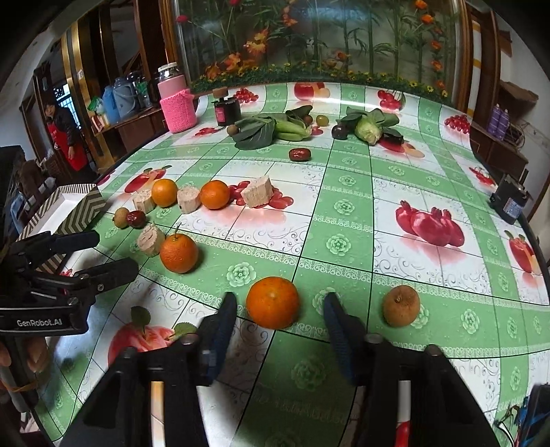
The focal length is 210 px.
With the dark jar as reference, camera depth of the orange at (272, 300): closer.
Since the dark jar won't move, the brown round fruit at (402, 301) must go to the left in the image to meet it.
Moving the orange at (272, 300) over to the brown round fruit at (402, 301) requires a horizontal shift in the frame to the right.
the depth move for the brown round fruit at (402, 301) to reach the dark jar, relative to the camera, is farther
